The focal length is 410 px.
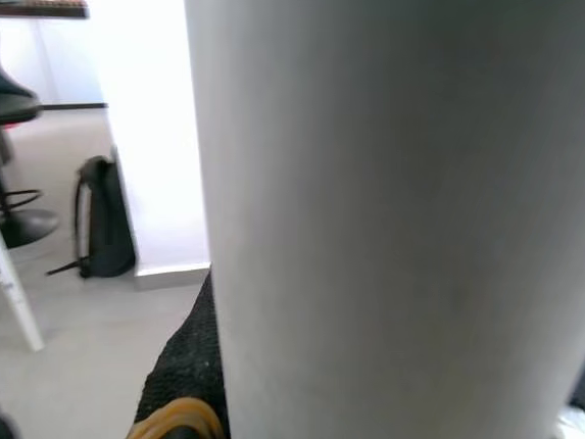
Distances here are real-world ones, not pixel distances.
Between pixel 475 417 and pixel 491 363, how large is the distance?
0.038 feet

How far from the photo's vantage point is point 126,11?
3.052ft

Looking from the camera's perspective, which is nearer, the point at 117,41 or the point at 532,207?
the point at 532,207

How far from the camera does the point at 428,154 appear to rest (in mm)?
48

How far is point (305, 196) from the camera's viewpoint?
0.174 feet

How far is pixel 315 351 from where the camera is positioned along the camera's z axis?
6.0 centimetres

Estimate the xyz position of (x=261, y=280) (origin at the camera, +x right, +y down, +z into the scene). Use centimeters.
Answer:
(-0.5, 0.9, 6.3)

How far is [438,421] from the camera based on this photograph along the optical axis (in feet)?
0.206

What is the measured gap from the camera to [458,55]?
4.7 cm

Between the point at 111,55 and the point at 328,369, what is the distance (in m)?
1.070

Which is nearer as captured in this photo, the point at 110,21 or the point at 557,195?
the point at 557,195

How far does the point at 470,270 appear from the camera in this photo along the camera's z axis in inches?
2.01

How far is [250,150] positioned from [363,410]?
4.3 centimetres

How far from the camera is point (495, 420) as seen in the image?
2.43 inches

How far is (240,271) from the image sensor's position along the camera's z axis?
6.5 centimetres

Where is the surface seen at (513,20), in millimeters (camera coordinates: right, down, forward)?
(24, -22, 45)

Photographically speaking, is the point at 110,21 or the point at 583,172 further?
the point at 110,21

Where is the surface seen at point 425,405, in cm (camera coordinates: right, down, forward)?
(2.0, 2.8, 6.1)

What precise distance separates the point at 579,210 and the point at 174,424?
64 mm

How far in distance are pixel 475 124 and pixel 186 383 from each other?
0.058 meters
